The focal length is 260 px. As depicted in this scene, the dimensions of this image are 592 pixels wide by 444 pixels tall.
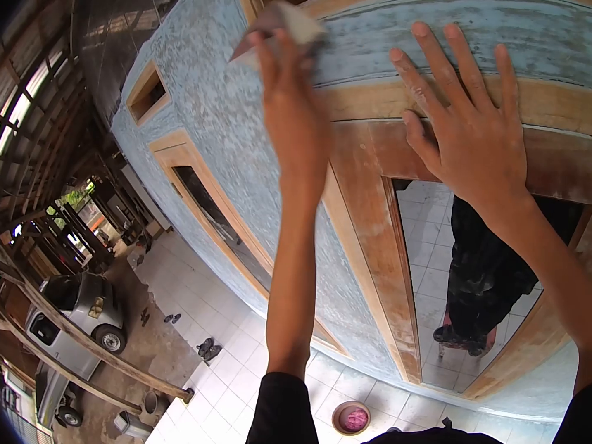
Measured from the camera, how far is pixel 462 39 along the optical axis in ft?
0.40

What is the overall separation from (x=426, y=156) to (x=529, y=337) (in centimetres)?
45.2

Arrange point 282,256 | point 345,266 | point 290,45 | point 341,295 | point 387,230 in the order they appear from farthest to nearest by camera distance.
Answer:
point 341,295
point 345,266
point 387,230
point 282,256
point 290,45

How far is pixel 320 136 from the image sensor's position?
9.16 inches

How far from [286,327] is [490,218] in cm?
26.7

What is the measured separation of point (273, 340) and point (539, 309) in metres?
0.42

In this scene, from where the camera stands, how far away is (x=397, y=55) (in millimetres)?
167

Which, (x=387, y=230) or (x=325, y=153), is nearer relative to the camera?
(x=325, y=153)

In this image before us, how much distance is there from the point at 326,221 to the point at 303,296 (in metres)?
0.17

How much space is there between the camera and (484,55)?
0.402ft

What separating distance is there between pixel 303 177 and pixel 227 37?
227mm

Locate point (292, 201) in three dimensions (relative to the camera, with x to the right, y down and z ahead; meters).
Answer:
(-0.003, -0.021, 0.259)

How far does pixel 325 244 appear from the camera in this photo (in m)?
0.49

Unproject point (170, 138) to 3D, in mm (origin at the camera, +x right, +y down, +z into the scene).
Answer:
(-365, -228, 634)

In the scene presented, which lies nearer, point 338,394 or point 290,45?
point 290,45

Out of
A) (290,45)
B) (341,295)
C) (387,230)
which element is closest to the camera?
(290,45)

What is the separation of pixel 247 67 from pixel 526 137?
328 mm

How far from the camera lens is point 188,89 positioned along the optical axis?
1.332 feet

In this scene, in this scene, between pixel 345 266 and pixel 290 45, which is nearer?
pixel 290 45

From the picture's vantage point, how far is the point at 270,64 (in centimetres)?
22.6

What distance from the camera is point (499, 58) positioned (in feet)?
0.36

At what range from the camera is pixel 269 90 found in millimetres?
225

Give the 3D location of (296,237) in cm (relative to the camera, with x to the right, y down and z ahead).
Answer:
(0.0, 1.6, 26.9)
